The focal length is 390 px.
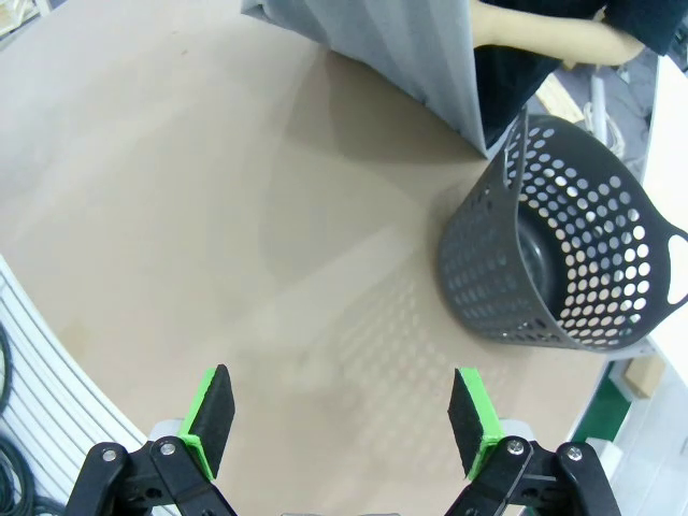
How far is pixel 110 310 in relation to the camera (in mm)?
399

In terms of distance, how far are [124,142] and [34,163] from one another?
0.494ft

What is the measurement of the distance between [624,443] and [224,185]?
1702mm

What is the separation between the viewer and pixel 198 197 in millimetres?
453

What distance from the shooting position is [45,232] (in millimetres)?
401

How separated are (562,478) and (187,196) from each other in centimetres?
47.1

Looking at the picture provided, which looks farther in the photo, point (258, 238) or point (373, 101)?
point (373, 101)

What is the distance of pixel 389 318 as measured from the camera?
0.462m

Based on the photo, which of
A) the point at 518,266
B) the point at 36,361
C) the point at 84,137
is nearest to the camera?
the point at 518,266

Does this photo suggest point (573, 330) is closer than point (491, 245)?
No

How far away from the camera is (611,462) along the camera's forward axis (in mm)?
1113

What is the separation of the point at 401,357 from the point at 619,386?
141.7cm

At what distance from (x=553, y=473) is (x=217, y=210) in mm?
444

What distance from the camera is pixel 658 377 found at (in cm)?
121.8

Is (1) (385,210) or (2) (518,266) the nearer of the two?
(2) (518,266)

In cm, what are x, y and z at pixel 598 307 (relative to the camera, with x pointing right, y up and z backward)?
(31.9, -4.9, -41.3)

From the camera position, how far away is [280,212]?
46.8 centimetres

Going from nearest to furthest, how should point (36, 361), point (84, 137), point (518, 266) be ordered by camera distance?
1. point (518, 266)
2. point (36, 361)
3. point (84, 137)

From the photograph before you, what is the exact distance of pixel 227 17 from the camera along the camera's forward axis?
1.756 ft

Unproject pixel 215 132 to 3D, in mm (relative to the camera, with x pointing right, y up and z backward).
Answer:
(-171, 181, -479)

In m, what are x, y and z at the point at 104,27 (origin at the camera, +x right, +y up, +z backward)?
(-0.418, 0.422, -0.493)

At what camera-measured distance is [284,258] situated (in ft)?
1.494

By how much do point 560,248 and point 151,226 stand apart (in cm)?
55.5
